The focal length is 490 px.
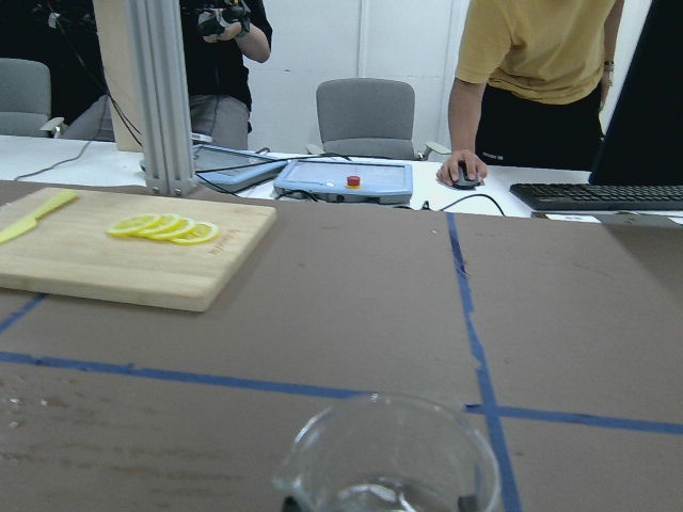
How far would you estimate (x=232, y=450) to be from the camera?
0.303 metres

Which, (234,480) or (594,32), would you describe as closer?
(234,480)

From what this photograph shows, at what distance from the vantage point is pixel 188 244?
0.529 m

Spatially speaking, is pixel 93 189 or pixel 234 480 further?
pixel 93 189

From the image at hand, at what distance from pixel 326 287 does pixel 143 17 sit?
16.49 inches

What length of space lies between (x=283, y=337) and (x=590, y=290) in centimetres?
32.1

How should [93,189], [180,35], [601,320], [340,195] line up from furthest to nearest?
[340,195] → [93,189] → [180,35] → [601,320]

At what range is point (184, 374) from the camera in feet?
1.200

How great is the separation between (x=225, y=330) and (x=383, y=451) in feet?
0.604

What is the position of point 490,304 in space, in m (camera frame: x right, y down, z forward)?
(0.142, 0.049, 0.476)

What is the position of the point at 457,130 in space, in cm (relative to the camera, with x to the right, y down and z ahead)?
(30.0, -32.4, 129.3)

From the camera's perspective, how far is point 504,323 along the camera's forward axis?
0.446m

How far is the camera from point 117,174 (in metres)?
1.162

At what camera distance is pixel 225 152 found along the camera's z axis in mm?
1248

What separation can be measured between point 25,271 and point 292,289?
25.2 cm

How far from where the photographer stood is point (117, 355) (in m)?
0.384

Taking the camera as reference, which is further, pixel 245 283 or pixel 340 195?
pixel 340 195

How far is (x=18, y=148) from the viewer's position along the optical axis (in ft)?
4.409

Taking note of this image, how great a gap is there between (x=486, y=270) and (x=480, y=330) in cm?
12.2

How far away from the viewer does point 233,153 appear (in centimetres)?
124.1

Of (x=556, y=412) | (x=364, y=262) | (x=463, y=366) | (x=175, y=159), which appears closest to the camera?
(x=556, y=412)

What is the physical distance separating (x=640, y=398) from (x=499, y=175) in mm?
970

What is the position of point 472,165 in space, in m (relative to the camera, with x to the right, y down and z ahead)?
(0.305, -0.209, 1.164)
